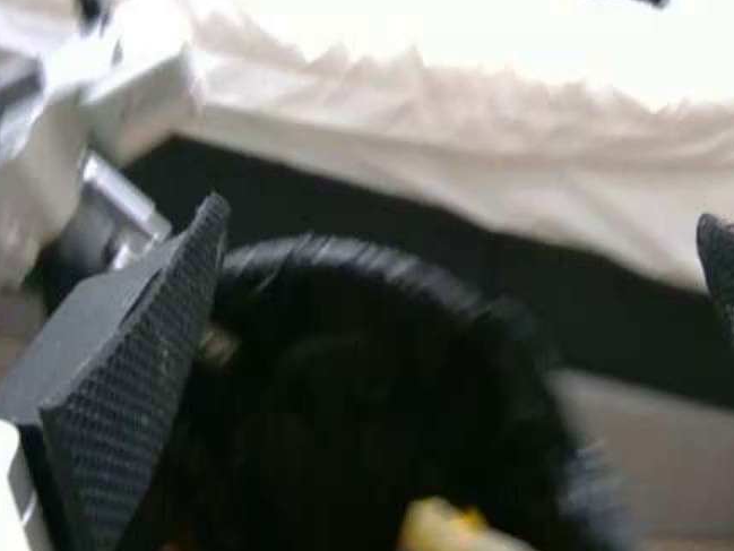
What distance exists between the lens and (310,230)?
665 mm

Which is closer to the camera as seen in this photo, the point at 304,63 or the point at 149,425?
the point at 149,425

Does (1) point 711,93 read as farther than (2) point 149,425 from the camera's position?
Yes

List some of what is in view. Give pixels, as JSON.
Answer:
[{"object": "yellow scrap", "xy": [457, 540]}]

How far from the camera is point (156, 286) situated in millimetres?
99

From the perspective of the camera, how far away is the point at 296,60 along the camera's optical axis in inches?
22.07

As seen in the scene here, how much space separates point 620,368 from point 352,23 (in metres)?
0.473

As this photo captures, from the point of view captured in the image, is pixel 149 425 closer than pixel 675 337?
Yes

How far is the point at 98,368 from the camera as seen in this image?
0.083m

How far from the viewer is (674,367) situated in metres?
0.709

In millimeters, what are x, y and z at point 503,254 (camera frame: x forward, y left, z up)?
(656, -165, 19)

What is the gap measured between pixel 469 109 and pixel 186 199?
0.333 metres

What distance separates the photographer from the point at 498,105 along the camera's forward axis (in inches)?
22.29

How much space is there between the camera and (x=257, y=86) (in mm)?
573

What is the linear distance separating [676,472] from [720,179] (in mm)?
324

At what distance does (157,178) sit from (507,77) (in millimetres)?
396

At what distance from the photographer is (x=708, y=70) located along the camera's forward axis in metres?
0.575

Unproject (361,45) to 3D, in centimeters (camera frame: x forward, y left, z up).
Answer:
(56.0, 0.5, 17.5)
